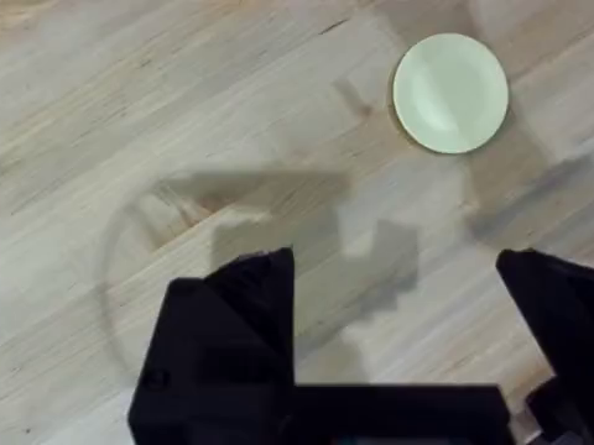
<question>width of the cream-yellow plate? Roughly is fine. Write numbers in words.</question>
<answer>twelve centimetres</answer>
<question>I'd like the distance from the camera to the cream-yellow plate. Roughly is fine. Write numbers in words.</question>
<answer>forty-three centimetres</answer>
